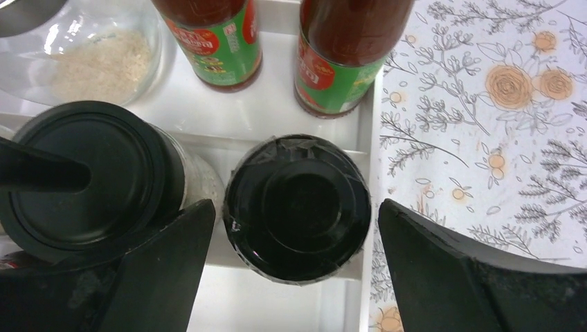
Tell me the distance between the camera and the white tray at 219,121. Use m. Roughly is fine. 0.23 metres
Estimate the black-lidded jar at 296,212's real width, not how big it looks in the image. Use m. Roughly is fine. 0.05 metres
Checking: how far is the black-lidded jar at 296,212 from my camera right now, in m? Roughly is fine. 0.10 metres
